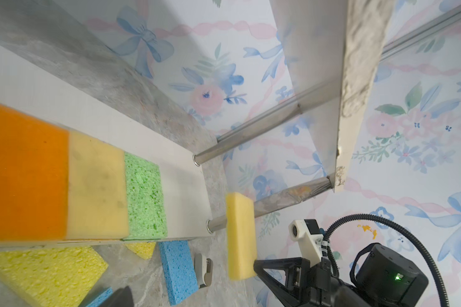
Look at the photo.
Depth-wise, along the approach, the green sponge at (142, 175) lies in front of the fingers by 21.8cm.
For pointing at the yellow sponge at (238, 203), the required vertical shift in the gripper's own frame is down.
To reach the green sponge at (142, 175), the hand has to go left.
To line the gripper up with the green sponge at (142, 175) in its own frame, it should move 13.5cm left and 5.1cm down.
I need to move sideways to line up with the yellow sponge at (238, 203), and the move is 0.8cm right.
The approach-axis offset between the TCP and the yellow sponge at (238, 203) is 20.8cm.
